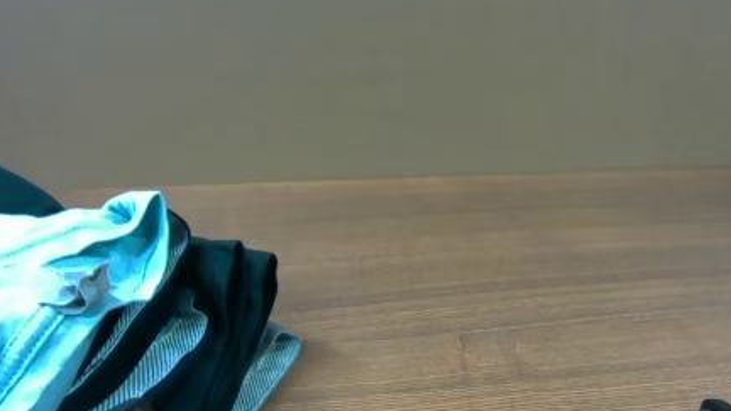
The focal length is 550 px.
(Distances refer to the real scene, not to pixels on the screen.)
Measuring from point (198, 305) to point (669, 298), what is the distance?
0.34 meters

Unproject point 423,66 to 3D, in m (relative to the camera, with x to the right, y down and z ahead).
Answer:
(0.062, -0.142, 0.570)

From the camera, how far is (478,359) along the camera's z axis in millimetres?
355

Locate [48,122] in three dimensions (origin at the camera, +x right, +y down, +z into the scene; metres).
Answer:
(-0.314, -0.082, 0.591)

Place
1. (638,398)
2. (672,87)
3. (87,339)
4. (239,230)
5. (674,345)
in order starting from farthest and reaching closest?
(672,87)
(239,230)
(674,345)
(638,398)
(87,339)

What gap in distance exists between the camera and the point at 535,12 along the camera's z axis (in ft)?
1.80

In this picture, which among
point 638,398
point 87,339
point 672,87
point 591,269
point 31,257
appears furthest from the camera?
point 672,87

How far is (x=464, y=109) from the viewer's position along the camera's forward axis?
0.59 meters

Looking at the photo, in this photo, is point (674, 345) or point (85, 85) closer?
point (674, 345)

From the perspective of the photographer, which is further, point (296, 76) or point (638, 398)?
point (296, 76)

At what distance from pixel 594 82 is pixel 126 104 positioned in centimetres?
48.8

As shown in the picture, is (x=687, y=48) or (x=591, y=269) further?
(x=687, y=48)

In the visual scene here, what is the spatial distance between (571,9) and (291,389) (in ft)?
1.49

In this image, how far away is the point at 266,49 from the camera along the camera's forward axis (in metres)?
0.56

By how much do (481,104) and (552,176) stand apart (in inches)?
4.73

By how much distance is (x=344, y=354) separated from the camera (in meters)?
0.37

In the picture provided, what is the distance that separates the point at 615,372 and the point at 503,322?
8.4cm

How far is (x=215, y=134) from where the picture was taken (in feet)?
1.97

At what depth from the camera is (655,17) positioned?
551 millimetres

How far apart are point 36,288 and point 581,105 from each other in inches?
21.03

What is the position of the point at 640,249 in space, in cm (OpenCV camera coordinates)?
(24.8, 3.9, 46.9)

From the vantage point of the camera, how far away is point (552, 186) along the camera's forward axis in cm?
59.1

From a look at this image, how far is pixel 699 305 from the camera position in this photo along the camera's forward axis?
395mm
